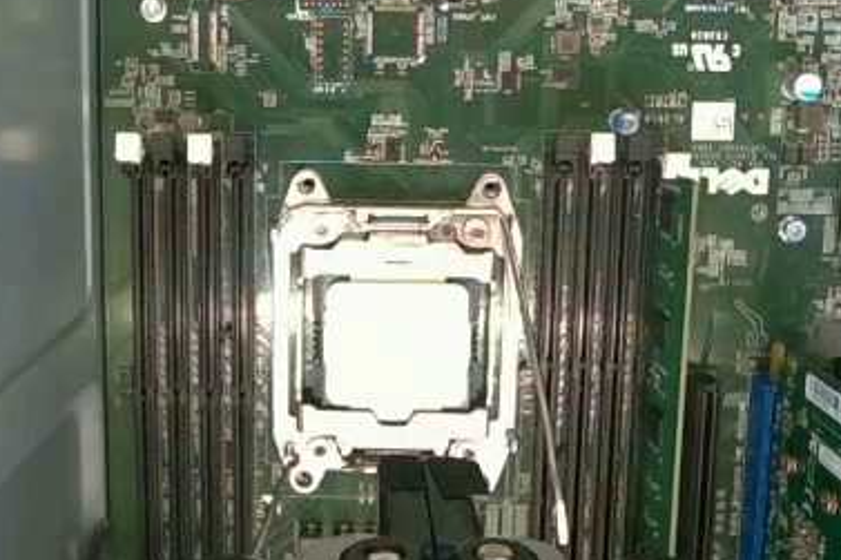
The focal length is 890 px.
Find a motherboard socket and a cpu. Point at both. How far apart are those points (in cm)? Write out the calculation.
Motherboard socket: at (293, 378), depth ≈ 27.8 cm
Cpu: at (393, 351), depth ≈ 27.0 cm
Offset across the image ≈ 3.3 cm
Depth offset = 27.8 − 27.0 = 0.8 cm
Distance = √(offset across the image² + depth offset²) = √(3.3² + 0.8²) = 3.4 cm
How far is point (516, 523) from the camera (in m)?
0.285
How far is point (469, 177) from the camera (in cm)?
27.3
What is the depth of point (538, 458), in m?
0.278
